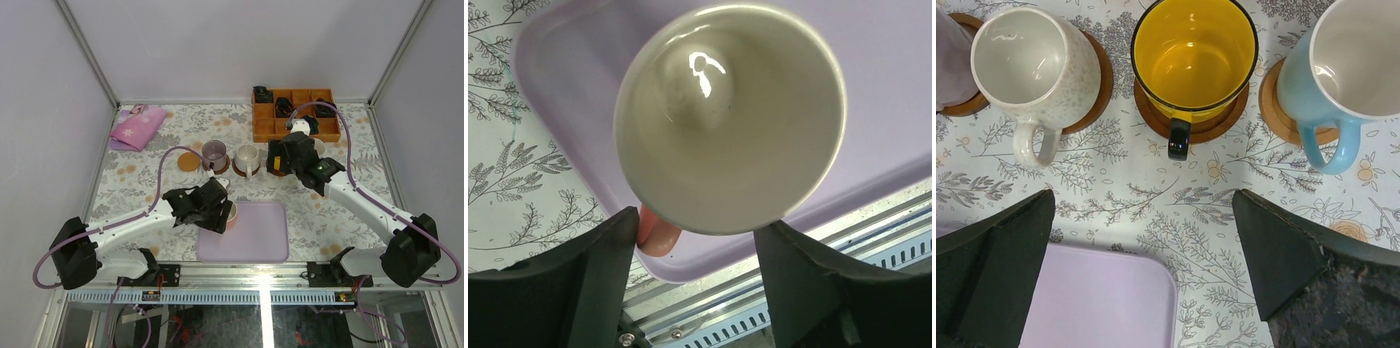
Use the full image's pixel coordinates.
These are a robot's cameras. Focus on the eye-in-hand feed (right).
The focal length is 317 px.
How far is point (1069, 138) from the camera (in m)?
0.324
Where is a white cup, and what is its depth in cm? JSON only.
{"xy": [1033, 63], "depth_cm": 30.2}
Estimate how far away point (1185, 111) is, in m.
0.220
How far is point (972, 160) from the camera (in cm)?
33.6
